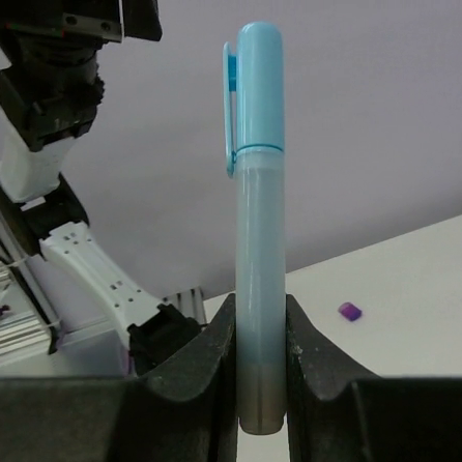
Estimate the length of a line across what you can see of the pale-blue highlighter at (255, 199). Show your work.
True span ≈ 11.2 cm
Edge pixels: (252, 23), (260, 434)
Span in the image = √((260 - 252)² + (434 - 23)²) = 411 px
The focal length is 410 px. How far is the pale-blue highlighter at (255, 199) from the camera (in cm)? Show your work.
Distance from the camera = focal length × true span / span in the image = 410 × 11.2 / 411 = 11.2 cm
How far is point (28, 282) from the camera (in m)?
0.76
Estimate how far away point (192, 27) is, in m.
0.66
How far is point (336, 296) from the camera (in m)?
0.72
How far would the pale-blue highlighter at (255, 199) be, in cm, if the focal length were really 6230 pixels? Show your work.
Distance from the camera = focal length × true span / span in the image = 6230 × 11.2 / 411 = 169.8 cm
